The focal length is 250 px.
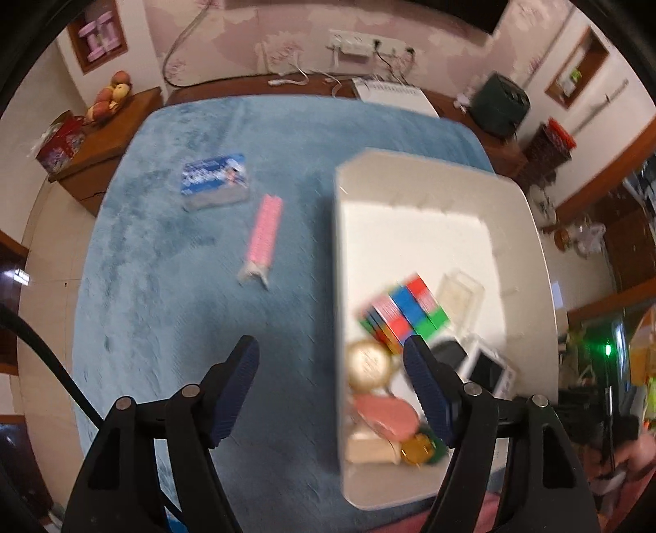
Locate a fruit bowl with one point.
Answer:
(110, 95)

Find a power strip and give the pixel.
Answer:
[361,43]

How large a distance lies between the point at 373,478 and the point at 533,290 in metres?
0.269

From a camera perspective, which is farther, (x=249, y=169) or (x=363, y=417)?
(x=249, y=169)

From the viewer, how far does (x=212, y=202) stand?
0.877 feet

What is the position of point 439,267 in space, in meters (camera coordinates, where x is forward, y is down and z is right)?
(0.286, -0.009, 0.135)

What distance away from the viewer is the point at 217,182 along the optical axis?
25.4 centimetres

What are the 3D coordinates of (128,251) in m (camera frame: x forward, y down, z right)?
(0.250, -0.030, -0.256)

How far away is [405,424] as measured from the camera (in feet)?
0.646

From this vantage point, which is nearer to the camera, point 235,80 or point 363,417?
point 363,417

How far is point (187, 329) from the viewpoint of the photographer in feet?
0.768

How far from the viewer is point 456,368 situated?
20.8 cm

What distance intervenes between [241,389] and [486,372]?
10.38 inches

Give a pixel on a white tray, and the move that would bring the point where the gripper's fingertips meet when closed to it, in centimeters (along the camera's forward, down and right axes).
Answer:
[410, 196], offset (15.5, -13.0, 10.1)

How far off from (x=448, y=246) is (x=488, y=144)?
99.0 cm

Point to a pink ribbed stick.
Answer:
[265,238]

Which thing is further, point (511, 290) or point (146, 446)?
point (511, 290)

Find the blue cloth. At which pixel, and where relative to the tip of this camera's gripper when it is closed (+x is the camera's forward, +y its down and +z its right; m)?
(172,287), offset (0.115, -0.021, -0.174)

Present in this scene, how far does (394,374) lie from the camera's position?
9.09 inches

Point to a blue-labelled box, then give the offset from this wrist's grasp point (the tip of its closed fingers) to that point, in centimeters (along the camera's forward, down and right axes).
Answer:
(215, 181), offset (12.4, -14.2, -12.8)

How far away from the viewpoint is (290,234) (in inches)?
11.00

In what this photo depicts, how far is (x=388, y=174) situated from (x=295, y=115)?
0.210 metres

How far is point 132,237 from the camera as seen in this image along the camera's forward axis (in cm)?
25.6
